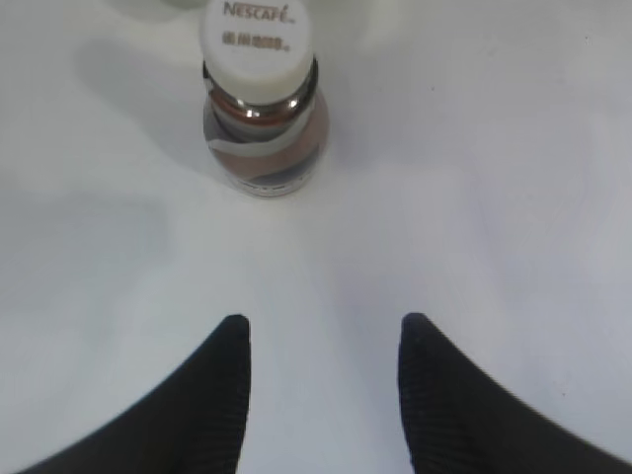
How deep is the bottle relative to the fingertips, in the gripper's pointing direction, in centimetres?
Close to 6.2cm.
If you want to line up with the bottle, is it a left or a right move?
I'd say left.
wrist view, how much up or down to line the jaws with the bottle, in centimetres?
4.6cm up in the tool frame.
